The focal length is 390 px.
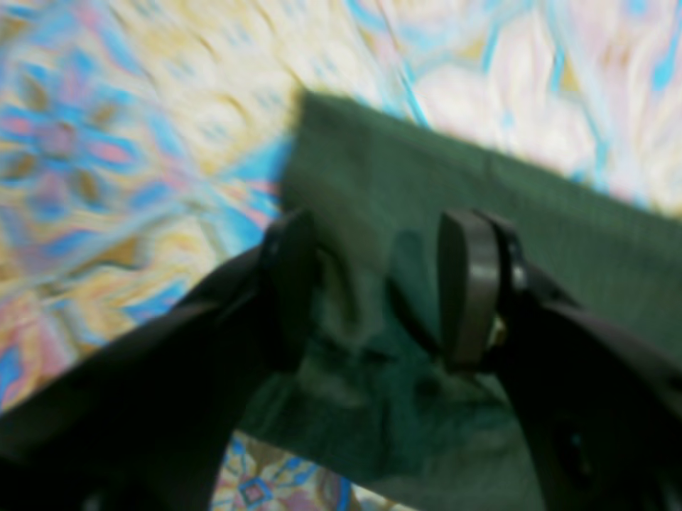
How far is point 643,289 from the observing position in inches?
6.13

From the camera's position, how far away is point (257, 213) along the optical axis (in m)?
0.182

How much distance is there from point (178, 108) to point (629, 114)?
208 mm

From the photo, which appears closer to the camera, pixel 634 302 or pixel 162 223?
pixel 634 302

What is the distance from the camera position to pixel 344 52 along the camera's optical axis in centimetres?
17.6

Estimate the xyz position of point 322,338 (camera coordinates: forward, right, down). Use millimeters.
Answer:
(176, -8, 37)

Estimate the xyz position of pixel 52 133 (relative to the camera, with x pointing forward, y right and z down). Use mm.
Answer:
(193, -130, -55)

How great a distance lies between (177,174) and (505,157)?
0.150 metres

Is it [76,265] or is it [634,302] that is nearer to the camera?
[634,302]

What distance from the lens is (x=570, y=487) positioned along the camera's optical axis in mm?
66

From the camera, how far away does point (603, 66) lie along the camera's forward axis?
0.541 ft

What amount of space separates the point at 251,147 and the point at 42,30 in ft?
0.354

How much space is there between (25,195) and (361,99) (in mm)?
160

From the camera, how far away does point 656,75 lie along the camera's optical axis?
0.535 feet

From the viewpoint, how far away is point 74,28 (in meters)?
0.189

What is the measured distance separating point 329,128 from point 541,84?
100mm

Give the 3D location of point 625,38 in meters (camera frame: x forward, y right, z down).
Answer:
(0.163, 0.132, -0.101)

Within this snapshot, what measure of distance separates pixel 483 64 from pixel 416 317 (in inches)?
4.68

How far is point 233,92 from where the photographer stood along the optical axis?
18.2 centimetres

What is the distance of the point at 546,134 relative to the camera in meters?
0.169
